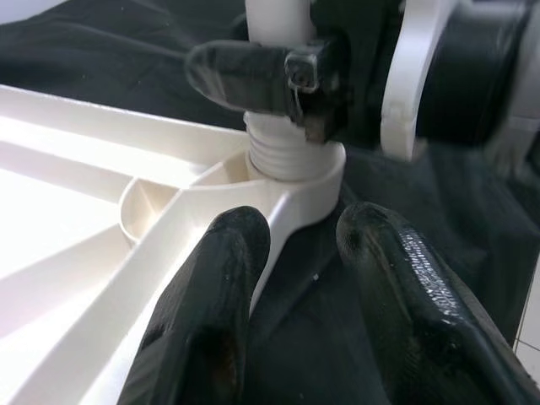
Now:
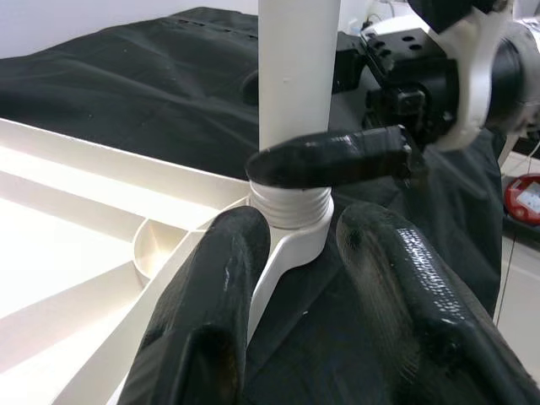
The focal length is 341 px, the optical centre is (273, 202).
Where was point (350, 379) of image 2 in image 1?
[369, 351]
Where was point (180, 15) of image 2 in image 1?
out of view
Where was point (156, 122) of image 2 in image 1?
[153, 80]
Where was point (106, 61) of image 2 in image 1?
[102, 20]
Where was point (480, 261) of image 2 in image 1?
[523, 215]
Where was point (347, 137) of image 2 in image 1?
moved
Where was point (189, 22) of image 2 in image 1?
out of view
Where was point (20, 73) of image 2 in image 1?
[12, 37]
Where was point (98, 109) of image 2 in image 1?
[92, 69]
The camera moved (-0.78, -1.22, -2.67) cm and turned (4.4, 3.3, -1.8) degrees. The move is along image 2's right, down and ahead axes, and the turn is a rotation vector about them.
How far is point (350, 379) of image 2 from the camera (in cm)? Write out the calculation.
Same point in image 1: (369, 351)
Lens distortion: small
Without the rotation = (369, 351) rotated by (-4.4, -3.3, 1.8) degrees = (346, 384)
Parallax in y = 384 - 379 = 5 px, too small to triangulate
Estimated depth ~ 16.3 cm
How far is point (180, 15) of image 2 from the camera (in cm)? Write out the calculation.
Same point in image 1: out of view, so can't triangulate
Estimated depth ~ 61.8 cm
